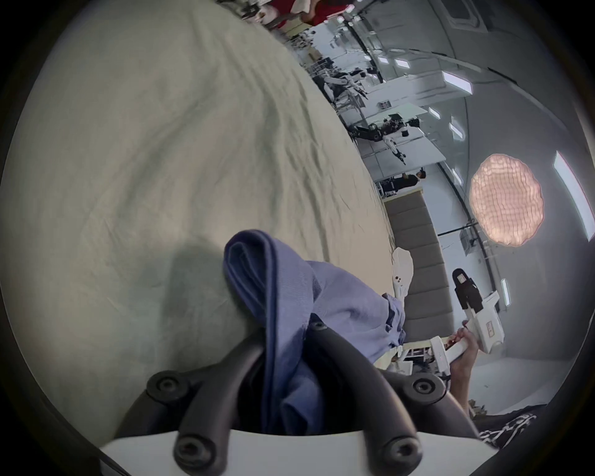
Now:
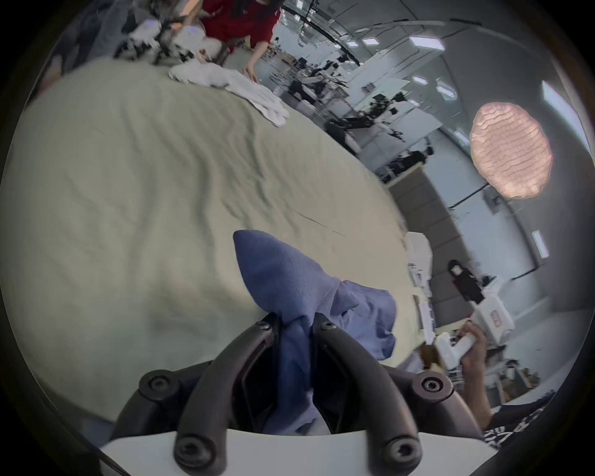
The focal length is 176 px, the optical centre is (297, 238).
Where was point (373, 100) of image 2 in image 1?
[388, 117]
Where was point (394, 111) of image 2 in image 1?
[405, 133]
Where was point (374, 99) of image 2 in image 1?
[389, 116]
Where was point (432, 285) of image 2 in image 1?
[406, 303]
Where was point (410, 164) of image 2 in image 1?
[401, 186]
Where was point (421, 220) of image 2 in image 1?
[408, 240]
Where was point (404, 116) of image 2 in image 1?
[412, 141]
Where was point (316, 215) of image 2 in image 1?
[348, 202]
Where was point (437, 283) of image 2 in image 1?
[412, 302]
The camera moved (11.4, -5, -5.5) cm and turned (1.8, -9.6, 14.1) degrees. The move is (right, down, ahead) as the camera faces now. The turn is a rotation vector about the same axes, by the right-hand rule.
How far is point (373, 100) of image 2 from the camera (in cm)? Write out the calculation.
Match in image 1: (388, 117)
Lens distortion: too large to triangulate
Estimated depth ≈ 206.1 cm
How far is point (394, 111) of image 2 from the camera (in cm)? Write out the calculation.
Match in image 1: (405, 133)
Lens distortion: too large to triangulate
Estimated depth ≈ 185.1 cm
